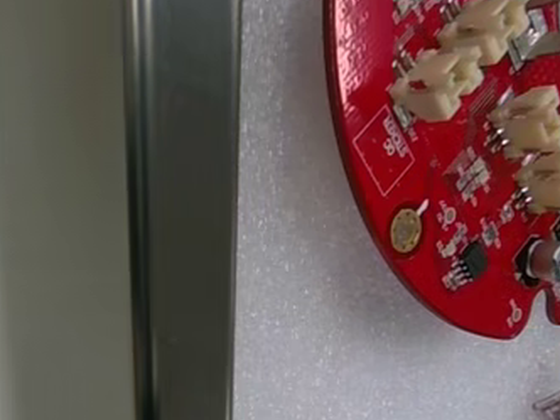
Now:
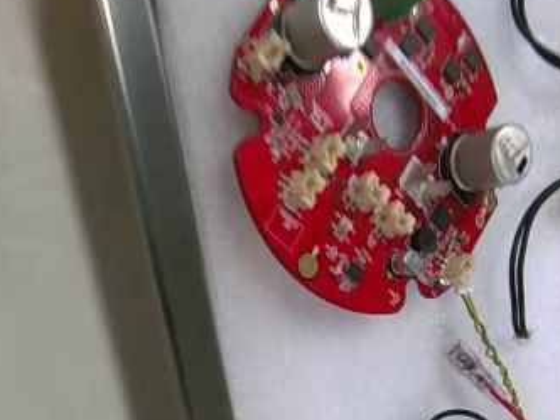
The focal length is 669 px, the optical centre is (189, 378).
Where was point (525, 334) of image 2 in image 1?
out of view
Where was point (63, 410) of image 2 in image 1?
out of view
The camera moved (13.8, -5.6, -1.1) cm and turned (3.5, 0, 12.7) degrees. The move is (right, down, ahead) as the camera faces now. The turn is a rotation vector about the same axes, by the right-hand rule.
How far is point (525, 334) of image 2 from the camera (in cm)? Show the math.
In image 1: out of view, so can't triangulate
Estimated depth ~ 23.3 cm
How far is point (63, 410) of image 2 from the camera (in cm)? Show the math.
In image 1: out of view, so can't triangulate
Estimated depth ~ 17.4 cm
